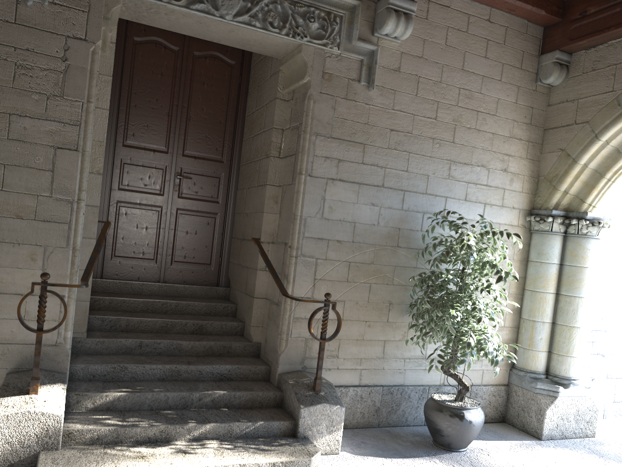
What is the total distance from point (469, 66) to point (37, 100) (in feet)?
9.54

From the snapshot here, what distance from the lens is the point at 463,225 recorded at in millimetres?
4074

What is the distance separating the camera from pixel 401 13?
3513 millimetres

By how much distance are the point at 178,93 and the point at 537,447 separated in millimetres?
3825

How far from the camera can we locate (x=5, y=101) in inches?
111

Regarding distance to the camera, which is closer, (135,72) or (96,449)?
(96,449)

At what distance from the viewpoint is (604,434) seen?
4359 millimetres

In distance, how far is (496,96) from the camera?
4.10 metres

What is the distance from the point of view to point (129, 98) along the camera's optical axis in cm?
419

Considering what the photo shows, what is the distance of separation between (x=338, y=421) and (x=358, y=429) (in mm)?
574

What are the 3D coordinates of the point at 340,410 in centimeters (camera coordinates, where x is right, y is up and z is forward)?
(18, -93, 330)

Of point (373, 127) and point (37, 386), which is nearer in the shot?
point (37, 386)

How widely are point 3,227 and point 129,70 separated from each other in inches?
72.3

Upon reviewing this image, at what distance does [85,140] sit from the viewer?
2999 millimetres

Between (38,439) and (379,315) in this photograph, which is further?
(379,315)

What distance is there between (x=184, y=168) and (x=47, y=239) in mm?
1620

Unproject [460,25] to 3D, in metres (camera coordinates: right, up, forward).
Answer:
(1.09, 1.69, 3.92)

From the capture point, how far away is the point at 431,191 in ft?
12.9

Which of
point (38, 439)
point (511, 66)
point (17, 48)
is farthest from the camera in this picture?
point (511, 66)

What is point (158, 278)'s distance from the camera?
4371mm

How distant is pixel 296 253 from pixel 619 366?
331 centimetres

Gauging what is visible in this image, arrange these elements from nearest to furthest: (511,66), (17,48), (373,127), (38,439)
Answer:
(38,439)
(17,48)
(373,127)
(511,66)

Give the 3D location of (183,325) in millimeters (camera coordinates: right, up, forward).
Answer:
(-927, -488, 3921)
